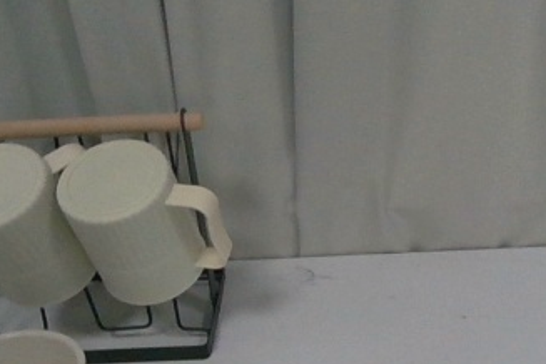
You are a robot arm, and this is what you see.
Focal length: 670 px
Before I pick it up, is the cup at 124,202 wider than 14 cm?
No
Say the depth of the cup at 124,202. In cm, please.
42.4 cm
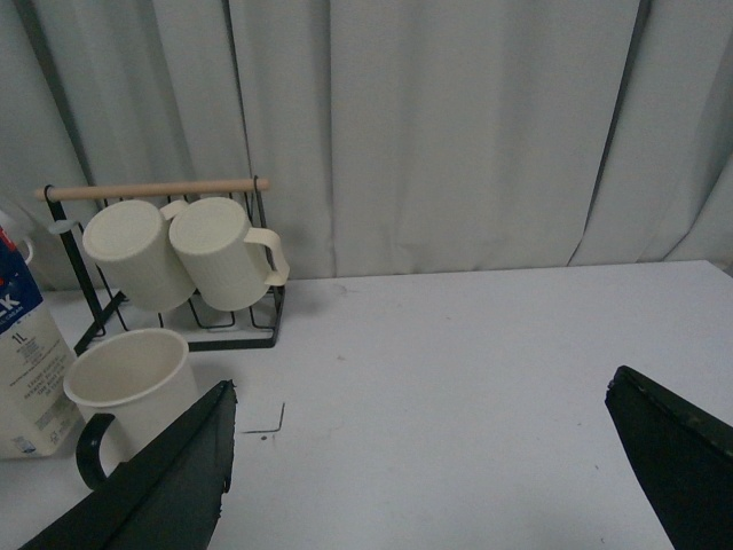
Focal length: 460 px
Say the depth of the small white mug at 135,377. In cm, please.
41.7 cm
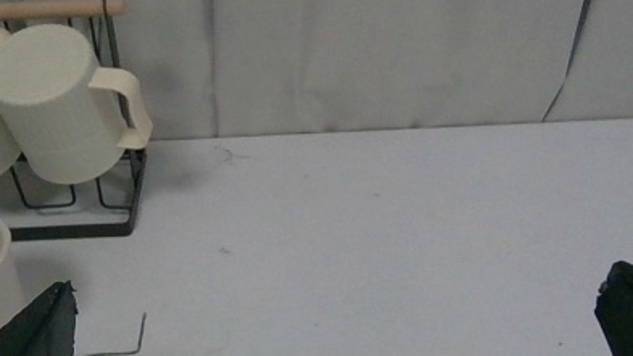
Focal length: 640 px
Say the depth of the cup at 50,89. In cm, please.
42.2 cm
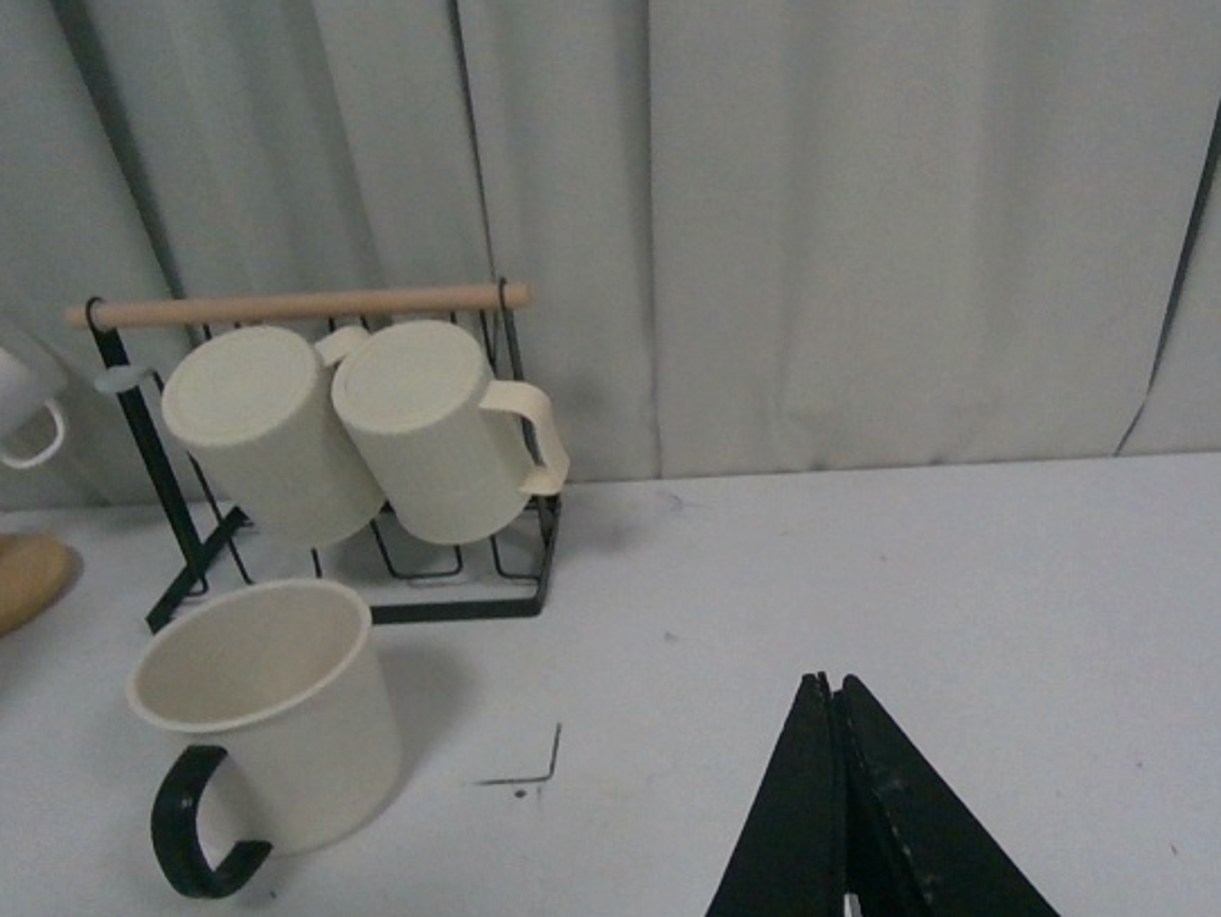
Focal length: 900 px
Say the depth of the cup at 262,681. In cm, please.
41.6 cm
